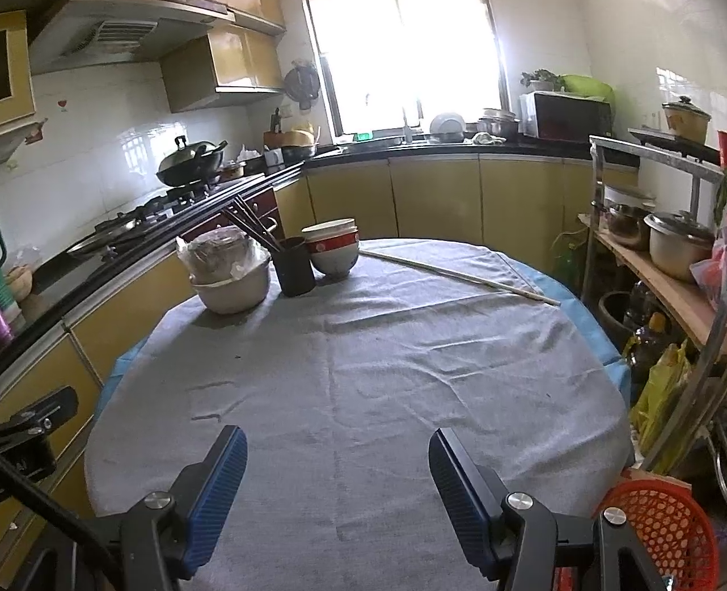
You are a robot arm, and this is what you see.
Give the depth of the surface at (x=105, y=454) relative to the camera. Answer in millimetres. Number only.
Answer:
358
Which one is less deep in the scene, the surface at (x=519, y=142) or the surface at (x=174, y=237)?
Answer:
surface at (x=174, y=237)
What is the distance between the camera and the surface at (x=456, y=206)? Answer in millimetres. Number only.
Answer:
1612
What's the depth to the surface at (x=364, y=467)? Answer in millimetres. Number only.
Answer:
330
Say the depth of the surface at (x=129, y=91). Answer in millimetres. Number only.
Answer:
1146
